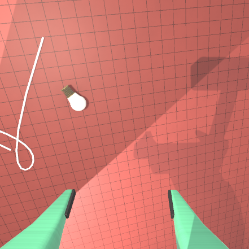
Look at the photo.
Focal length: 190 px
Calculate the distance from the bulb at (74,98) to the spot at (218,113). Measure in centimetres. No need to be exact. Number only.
30

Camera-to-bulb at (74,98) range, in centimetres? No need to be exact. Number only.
34

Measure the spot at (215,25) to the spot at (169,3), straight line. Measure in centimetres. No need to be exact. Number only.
10

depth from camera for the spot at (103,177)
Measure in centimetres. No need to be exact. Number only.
43

